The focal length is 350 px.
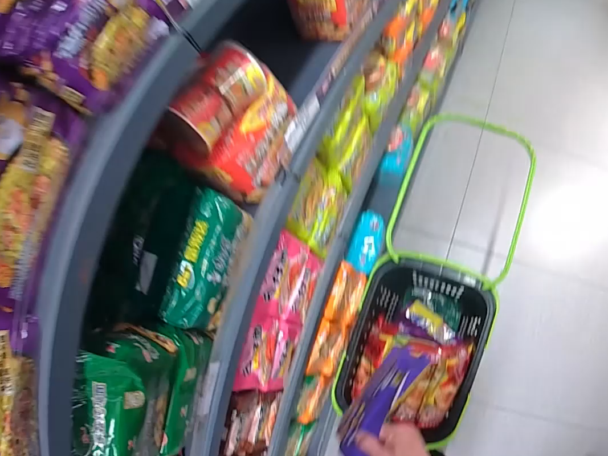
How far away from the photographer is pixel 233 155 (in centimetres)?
51.7

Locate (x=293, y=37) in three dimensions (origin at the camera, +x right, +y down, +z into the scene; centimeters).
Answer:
(-5.4, -45.7, 75.8)

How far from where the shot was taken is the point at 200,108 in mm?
457

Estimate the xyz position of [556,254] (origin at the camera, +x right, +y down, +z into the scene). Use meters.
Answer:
(1.044, 0.094, 1.181)

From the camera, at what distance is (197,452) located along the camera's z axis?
20.54 inches

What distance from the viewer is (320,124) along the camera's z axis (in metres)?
0.66

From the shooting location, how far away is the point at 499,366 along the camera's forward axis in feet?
3.77

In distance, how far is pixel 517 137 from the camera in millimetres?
908

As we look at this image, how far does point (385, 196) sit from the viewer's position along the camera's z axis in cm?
128.5

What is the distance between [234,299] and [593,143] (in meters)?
1.79

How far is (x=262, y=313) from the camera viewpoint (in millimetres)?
708

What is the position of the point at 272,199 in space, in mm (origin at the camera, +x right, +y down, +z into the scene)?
(-55, -48, 597)

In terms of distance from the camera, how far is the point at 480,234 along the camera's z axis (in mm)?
1308
